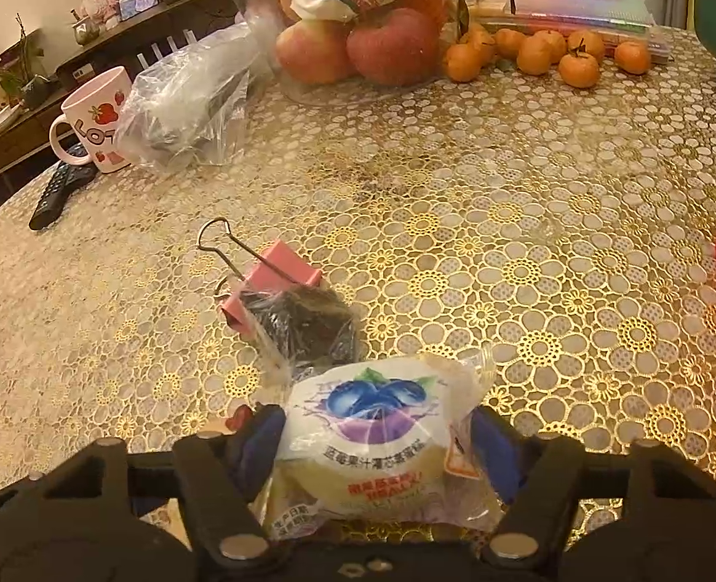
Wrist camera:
<question>How far into the scene is pixel <625, 337>, counting from the camera?
1: 10.6 cm
2: 58.2 cm
3: 33.0 cm
4: 18.7 cm</question>
<answer>4</answer>
<question>What's the depth to pixel <636, 40>?
1: 21.9 cm
2: 31.9 cm</question>
<answer>2</answer>
<question>how far is pixel <178, 414> from pixel <625, 337> in real life
1: 12.6 cm
2: 41.1 cm
3: 22.7 cm
4: 6.9 cm</question>
<answer>3</answer>
<question>How far is pixel <278, 262> from me, looking through this camera?
1: 24.1 cm
2: 16.8 cm
3: 11.7 cm</question>
<answer>1</answer>
<question>What's the distance to pixel <352, 342> from the camera position?
1: 9.9 cm
2: 21.2 cm</question>
<answer>2</answer>
